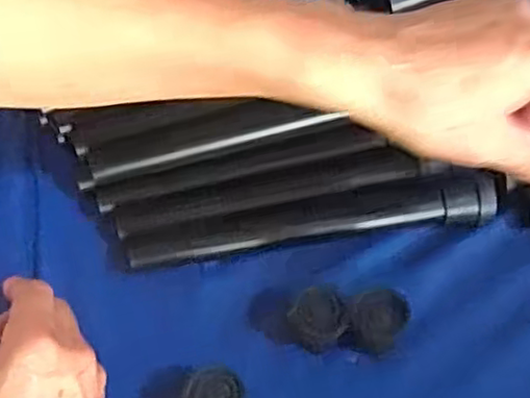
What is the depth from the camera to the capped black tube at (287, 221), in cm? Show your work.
Opposite edges: (118, 246), (500, 194)
Physical size across the view ≈ 26.4 cm
Size in pixels = √((500 - 118)² + (246 - 194)²) = 386 px
Focal length ≈ 670 px
Distance from the camera = focal length · physical size / size in pixels = 670 · 26.4 / 386 = 45.8 cm
